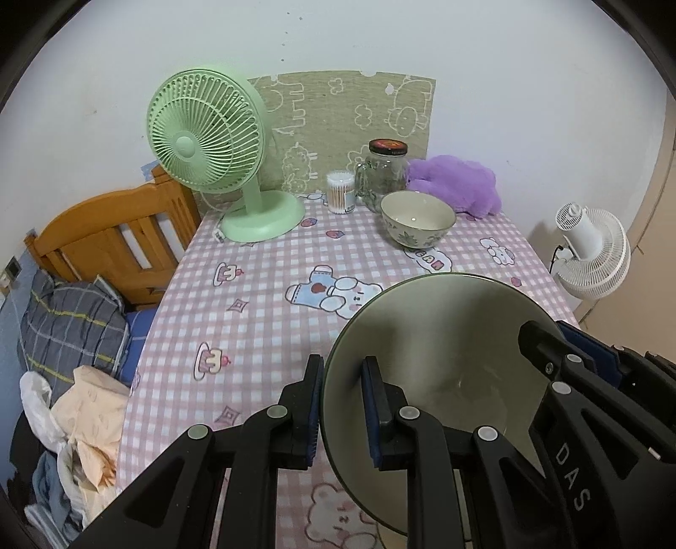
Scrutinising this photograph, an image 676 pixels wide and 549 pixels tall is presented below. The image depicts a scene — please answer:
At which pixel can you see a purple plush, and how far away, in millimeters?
[456, 186], 453 millimeters

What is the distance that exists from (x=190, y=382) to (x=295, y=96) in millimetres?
512

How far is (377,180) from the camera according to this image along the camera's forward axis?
0.436m

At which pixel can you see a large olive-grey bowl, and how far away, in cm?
[444, 363], 14.1 cm

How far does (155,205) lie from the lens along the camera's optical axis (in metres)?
0.485

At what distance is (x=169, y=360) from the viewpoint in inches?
11.16

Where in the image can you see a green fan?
(211,148)

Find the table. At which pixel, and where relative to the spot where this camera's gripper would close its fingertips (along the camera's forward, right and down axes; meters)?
(262, 274), offset (0.254, -0.119, -0.066)

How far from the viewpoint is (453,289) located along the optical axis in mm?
127

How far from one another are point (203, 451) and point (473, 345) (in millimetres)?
140

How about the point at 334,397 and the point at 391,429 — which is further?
the point at 334,397

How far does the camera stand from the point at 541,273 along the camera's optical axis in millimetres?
382

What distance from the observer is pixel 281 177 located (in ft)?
1.706

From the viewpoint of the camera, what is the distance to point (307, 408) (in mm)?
80

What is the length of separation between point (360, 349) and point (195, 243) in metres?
0.452

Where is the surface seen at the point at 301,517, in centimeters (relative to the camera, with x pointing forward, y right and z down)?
(17.7, -3.7, 21.1)

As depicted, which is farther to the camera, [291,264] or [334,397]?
[291,264]

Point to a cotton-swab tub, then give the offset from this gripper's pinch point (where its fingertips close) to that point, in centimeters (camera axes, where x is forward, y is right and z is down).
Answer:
(340, 192), offset (32.2, 0.0, -22.4)

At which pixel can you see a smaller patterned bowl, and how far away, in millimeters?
[416,219], 423 millimeters

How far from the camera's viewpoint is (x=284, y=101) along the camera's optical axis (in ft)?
1.286

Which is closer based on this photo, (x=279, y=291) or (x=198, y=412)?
(x=198, y=412)

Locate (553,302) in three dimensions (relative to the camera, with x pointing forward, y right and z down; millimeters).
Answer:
(338, 367, 13)

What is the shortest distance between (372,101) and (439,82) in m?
0.148
